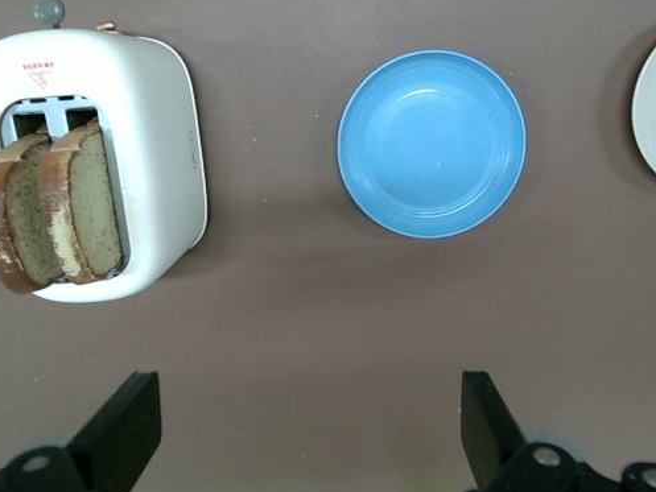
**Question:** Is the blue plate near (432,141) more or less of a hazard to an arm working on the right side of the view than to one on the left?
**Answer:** More.

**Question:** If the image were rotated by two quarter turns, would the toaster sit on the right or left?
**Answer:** Right.

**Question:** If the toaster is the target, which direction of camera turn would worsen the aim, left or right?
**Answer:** Right.

